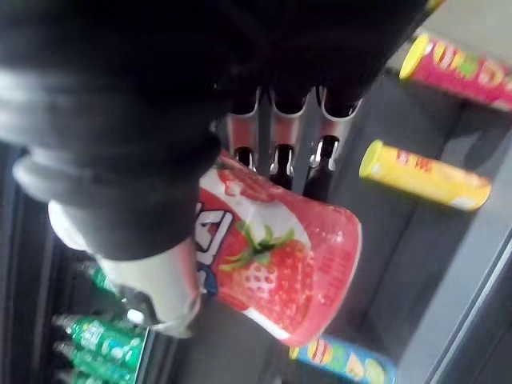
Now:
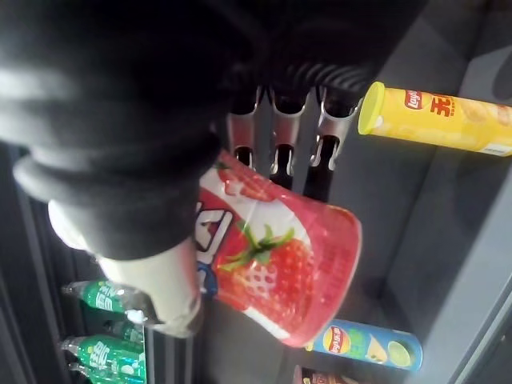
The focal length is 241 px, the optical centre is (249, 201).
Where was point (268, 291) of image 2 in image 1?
moved
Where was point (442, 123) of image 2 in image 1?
[422, 177]
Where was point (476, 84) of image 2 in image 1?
[452, 156]
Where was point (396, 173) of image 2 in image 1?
[385, 216]
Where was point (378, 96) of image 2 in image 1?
[377, 149]
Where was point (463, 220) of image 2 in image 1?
[435, 258]
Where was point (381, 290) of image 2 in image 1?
[362, 320]
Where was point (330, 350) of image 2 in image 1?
[313, 359]
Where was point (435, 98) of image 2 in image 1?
[419, 158]
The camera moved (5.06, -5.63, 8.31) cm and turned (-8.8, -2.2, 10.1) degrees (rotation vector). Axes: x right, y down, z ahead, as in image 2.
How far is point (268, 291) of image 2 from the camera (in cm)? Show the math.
Match in image 1: it moved, so can't triangulate
Depth by eye ≈ 8.8 cm
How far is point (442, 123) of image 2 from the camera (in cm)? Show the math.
Match in image 1: (422, 177)
Lens distortion: small
Without the rotation = (422, 177) rotated by (8.8, 2.2, -10.1) degrees = (433, 104)
Parallax in y = 104 - 123 = -19 px
Pixels from centre = 104 - 201 = -97 px
Depth = (focal length × move down - pixels from centre × move ahead) / parallax = (241 × (-5.63) - (-97) × 8.31) / (-19) = (-1356.83 - (-806.07)) / (-19) = -550.76 / (-19) = 29.0 cm
